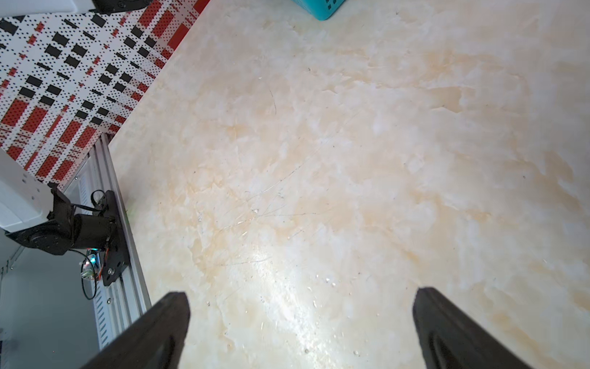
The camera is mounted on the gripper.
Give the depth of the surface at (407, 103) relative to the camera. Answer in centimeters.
The surface at (407, 103) sits about 29.3 cm away.
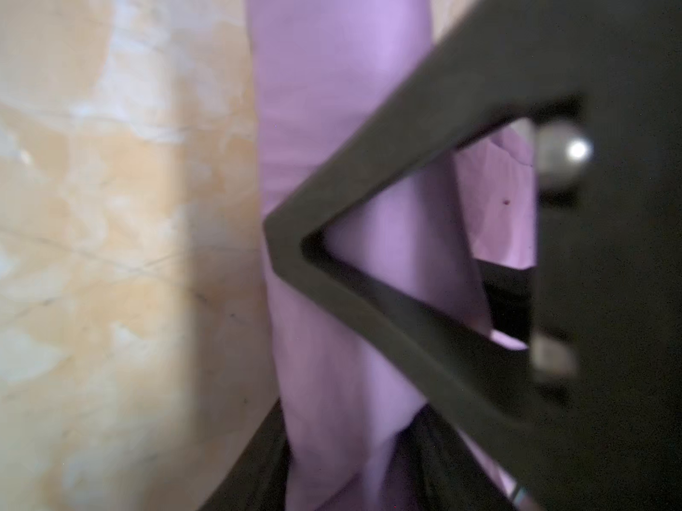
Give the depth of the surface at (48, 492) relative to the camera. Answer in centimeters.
The surface at (48, 492) sits about 7.2 cm away.
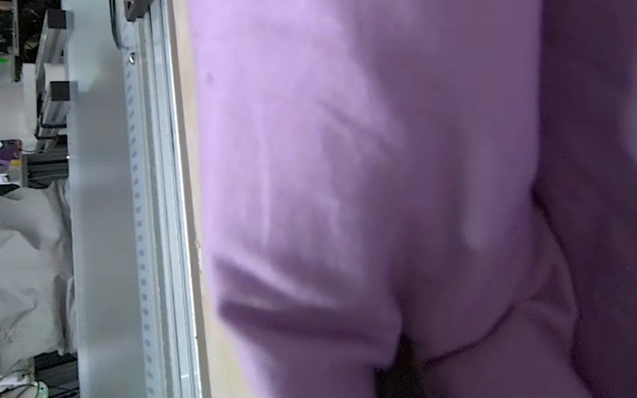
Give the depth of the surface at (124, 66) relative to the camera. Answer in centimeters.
The surface at (124, 66) sits about 43.2 cm away.
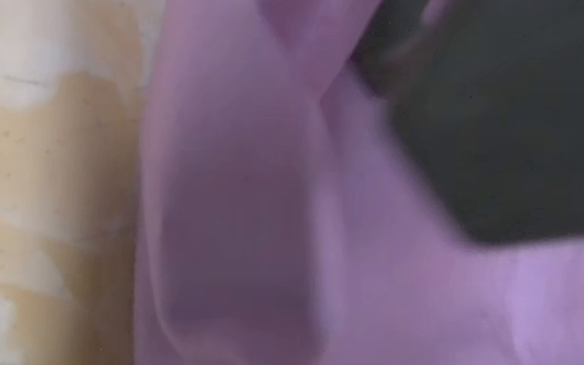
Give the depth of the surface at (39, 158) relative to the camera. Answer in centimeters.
The surface at (39, 158) sits about 7.4 cm away.
